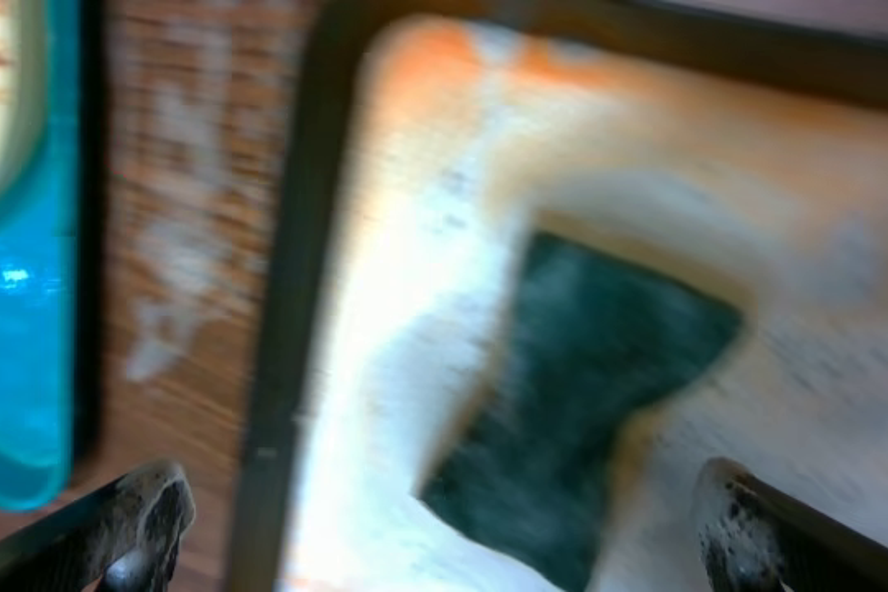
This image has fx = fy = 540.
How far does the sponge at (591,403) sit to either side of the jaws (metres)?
0.040 right
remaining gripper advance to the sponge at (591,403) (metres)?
0.043
